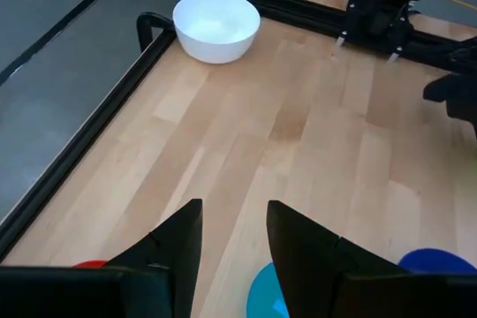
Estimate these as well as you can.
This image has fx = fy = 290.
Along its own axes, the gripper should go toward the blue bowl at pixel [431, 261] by 10 in right and 7 in down.
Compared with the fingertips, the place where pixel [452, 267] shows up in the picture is lower.
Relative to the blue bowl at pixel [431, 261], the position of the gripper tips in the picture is higher.
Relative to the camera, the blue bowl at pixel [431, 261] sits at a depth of 13 in.
